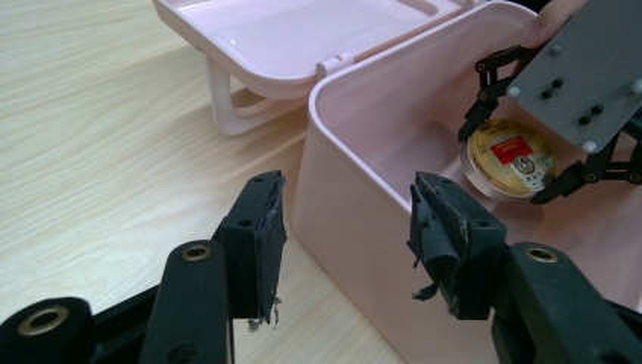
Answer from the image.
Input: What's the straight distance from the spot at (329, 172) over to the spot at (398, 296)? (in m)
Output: 0.078 metres
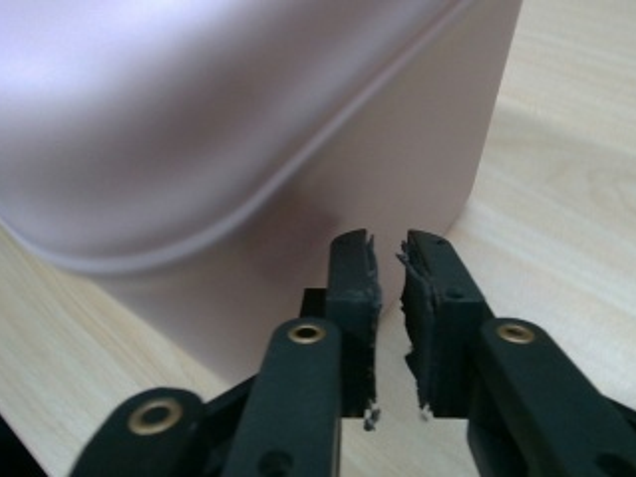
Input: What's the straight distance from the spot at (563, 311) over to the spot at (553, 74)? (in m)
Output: 0.164 metres
